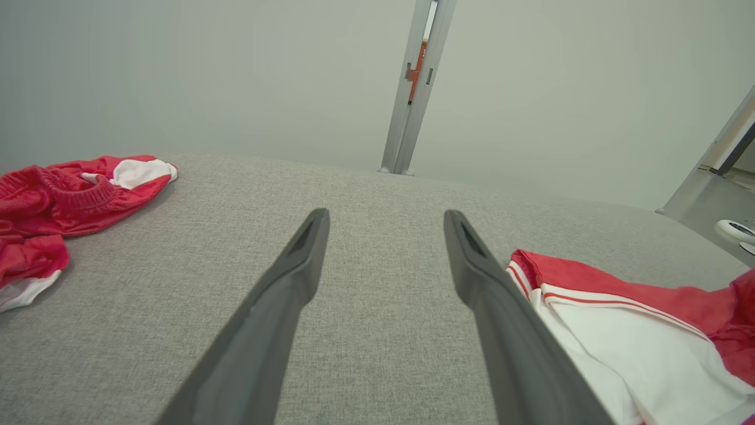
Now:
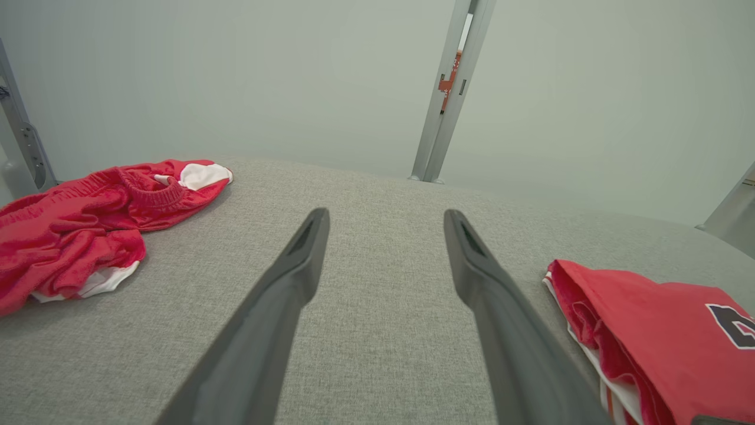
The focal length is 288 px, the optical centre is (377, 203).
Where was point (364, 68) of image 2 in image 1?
[327, 57]
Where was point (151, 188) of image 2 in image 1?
[77, 187]
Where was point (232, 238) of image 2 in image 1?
[171, 240]
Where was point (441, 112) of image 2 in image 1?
[409, 102]
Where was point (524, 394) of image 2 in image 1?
on the gripper
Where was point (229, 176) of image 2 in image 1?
[171, 172]
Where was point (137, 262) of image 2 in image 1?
[58, 271]
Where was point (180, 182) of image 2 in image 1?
[113, 180]
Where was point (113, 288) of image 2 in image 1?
[29, 301]
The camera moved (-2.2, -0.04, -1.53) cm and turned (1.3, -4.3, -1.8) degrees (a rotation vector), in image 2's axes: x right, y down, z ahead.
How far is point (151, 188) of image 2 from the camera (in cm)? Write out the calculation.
Same point in image 1: (77, 187)
Lens distortion: too large to triangulate
Depth ≈ 26.7 cm
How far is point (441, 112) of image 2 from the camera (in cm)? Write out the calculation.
Same point in image 1: (409, 102)
Lens distortion: small
With the camera's turn undone = (409, 102) rotated by (-1.3, 4.3, 1.8) degrees = (434, 110)
Disparity in x = 434 − 441 = -7 px, too small to triangulate
Depth ≈ 70.5 cm
